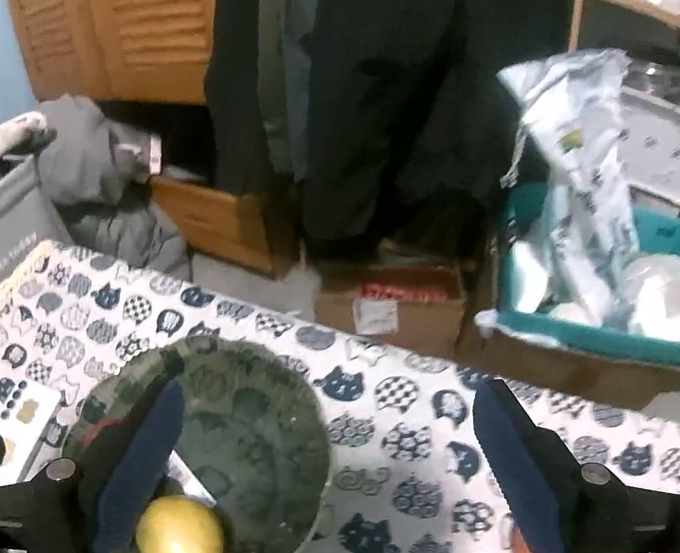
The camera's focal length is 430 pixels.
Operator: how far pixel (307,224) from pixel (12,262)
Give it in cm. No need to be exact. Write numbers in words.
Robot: forty-six centimetres
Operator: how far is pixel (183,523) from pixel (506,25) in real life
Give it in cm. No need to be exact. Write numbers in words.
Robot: sixty-one centimetres
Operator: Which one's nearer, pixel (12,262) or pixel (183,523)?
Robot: pixel (183,523)
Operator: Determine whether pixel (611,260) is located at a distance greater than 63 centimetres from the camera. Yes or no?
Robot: no
